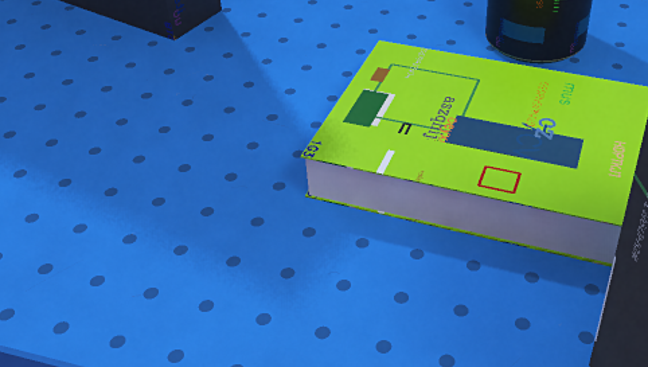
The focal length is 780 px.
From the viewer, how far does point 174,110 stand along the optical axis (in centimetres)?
51.8

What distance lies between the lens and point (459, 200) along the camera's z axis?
404mm

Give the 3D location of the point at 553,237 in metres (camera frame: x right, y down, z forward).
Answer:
(0.118, 0.028, 0.394)

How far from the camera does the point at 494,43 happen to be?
543 millimetres

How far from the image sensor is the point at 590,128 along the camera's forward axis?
1.402 feet

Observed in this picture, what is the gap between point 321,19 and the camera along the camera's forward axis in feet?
1.957

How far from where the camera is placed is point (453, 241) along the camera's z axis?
0.412 m

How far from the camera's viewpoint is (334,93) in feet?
1.711

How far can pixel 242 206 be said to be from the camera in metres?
0.445

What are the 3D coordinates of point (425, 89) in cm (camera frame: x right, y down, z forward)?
(6.1, -5.7, 46.6)

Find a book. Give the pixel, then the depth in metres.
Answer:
(484, 149), 0.420 metres
